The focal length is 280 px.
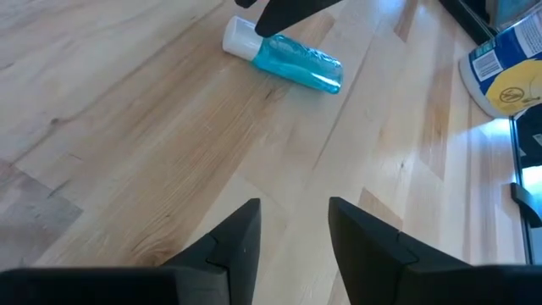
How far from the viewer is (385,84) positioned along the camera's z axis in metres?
0.28

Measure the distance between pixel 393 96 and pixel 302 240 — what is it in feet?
0.62

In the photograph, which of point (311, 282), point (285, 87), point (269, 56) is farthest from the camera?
point (285, 87)

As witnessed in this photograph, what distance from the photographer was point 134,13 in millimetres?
160

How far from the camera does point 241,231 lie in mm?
74

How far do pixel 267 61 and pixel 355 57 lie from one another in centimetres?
12.4

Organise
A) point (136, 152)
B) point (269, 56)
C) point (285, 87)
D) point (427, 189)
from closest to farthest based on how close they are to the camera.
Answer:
point (136, 152) < point (269, 56) < point (285, 87) < point (427, 189)

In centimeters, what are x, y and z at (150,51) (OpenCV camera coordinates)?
(-7.0, -6.0, 15.7)

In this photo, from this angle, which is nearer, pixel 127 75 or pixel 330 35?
pixel 127 75

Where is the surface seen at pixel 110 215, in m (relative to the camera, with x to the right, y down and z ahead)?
(-0.071, 0.026, 0.119)

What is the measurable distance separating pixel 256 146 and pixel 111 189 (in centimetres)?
8.2

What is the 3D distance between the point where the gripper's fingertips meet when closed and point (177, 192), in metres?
0.06

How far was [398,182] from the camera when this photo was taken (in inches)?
9.09

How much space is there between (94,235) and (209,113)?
3.32 inches

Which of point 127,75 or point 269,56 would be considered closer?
point 127,75

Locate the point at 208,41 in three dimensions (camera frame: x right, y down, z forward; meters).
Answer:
(-0.042, -0.075, 0.181)

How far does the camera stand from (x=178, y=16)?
175mm

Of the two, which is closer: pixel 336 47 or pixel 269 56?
pixel 269 56

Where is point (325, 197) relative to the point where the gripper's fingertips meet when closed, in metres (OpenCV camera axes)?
(0.025, 0.010, 0.074)

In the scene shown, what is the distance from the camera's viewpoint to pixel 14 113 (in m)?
0.12

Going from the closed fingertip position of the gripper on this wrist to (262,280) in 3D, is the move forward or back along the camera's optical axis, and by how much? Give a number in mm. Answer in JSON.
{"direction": "forward", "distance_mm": 33}

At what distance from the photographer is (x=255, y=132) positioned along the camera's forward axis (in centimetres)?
17.4

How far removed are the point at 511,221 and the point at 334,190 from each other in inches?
10.58

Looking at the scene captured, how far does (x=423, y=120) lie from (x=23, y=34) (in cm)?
32.3

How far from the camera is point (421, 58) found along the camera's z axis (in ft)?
1.13

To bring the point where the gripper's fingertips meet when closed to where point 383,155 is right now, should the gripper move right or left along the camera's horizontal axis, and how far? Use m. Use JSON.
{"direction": "right", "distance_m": 0.084}

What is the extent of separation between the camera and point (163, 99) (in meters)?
0.15
